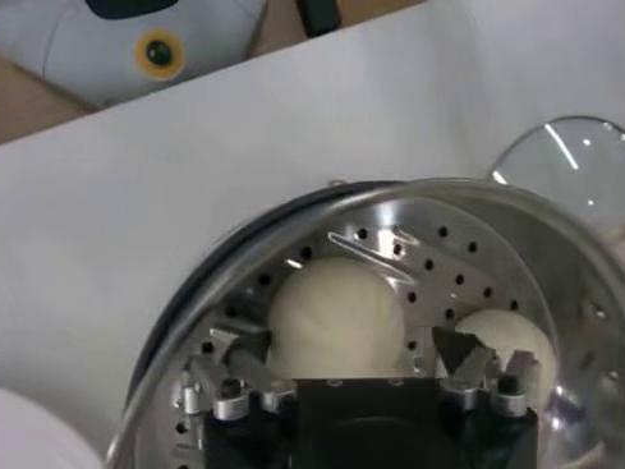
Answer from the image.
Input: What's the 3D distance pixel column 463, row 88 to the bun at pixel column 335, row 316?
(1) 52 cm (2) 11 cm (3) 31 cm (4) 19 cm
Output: (3)
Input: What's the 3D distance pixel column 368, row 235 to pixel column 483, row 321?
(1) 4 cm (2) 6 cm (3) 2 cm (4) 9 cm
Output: (4)
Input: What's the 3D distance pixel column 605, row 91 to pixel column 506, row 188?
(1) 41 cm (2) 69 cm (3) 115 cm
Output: (1)
